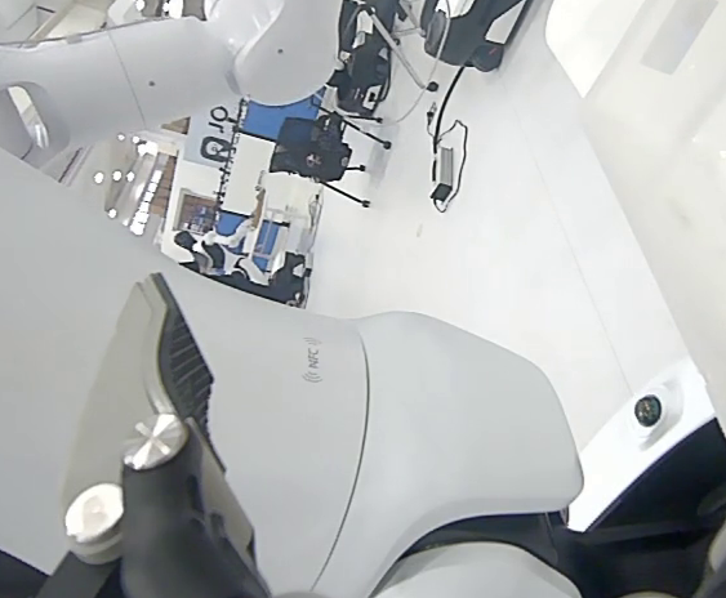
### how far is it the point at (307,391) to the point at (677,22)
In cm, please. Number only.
35.7

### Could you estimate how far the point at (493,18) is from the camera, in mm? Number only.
2380

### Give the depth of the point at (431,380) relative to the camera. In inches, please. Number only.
18.2

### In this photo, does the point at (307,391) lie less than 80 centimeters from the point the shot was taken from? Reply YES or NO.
YES

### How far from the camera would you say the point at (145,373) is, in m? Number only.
0.102

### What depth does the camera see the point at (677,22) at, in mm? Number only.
383

